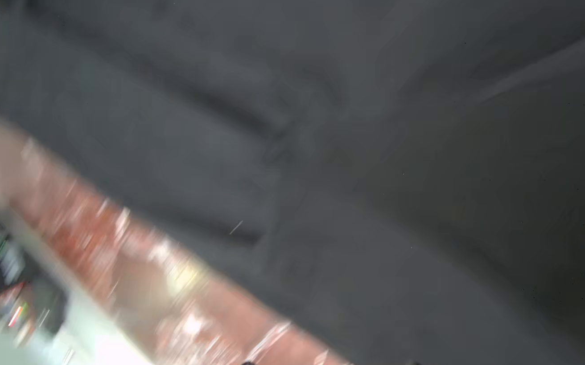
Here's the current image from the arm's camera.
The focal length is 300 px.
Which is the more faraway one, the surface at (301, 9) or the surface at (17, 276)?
The surface at (17, 276)
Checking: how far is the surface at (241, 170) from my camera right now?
Roughly 21 centimetres
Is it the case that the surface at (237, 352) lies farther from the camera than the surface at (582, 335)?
Yes
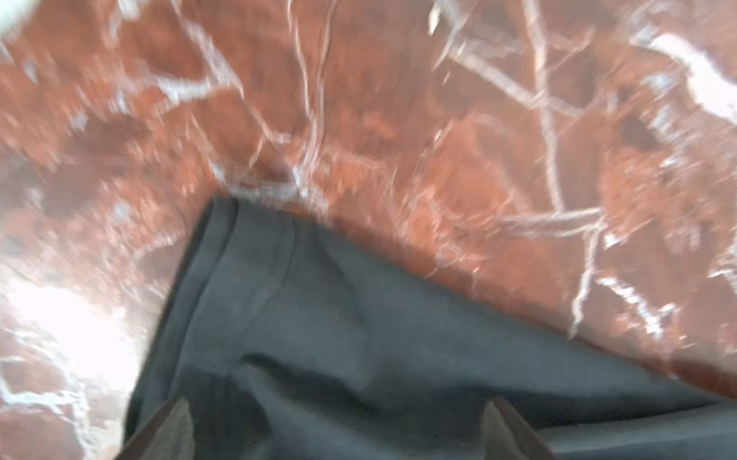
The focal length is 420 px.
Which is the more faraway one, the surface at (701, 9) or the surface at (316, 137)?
The surface at (701, 9)
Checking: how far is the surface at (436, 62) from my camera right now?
Roughly 18 centimetres
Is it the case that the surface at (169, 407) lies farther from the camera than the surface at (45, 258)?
No
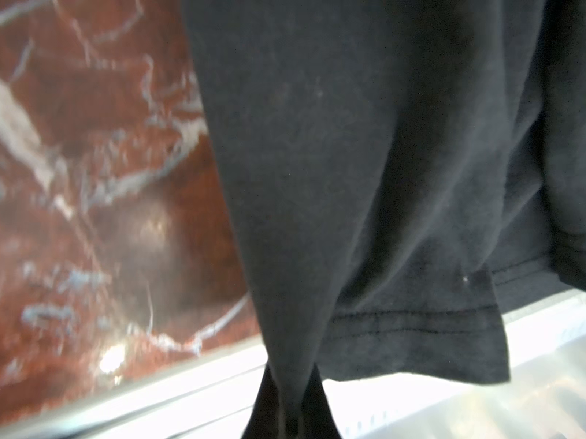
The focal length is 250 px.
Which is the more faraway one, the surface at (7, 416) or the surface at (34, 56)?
The surface at (7, 416)
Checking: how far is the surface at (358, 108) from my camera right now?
Roughly 7 centimetres
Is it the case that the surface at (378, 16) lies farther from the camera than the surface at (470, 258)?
No
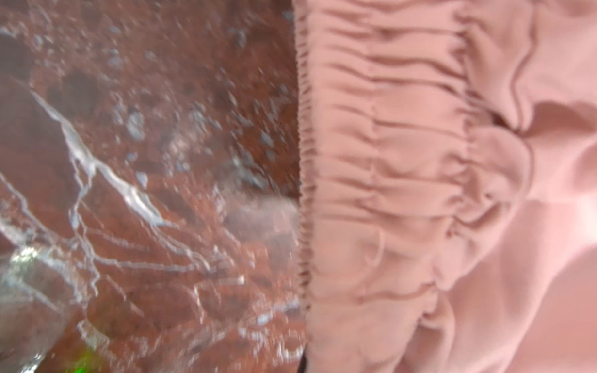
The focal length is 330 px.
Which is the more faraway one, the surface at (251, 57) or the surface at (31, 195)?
The surface at (31, 195)
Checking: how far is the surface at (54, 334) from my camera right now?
Roughly 16 centimetres
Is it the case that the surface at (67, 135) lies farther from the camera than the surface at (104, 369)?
No
